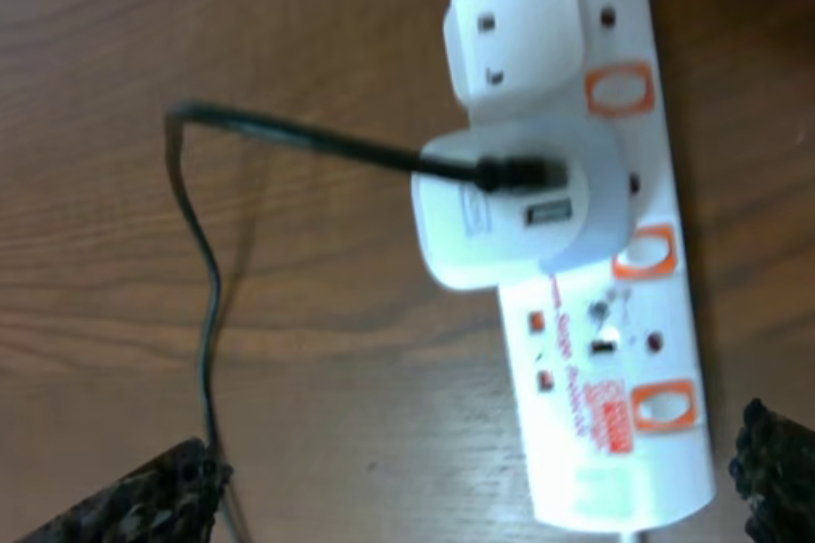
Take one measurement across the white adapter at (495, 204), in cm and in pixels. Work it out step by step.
Real size: about 6.5 cm
Opposite edges: (417, 220), (627, 178)
Size in the image = sqrt((627 - 417)^2 + (220 - 178)^2) = 214 px
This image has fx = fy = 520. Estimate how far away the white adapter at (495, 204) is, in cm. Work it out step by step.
Distance = focal length * real size / size in the image = 520 * 6.5 / 214 = 15.8 cm
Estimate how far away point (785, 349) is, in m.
0.18
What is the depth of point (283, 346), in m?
0.27
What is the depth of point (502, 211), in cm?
15.4
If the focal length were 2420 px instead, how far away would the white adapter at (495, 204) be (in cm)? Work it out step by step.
Distance = focal length * real size / size in the image = 2420 * 6.5 / 214 = 73.5 cm
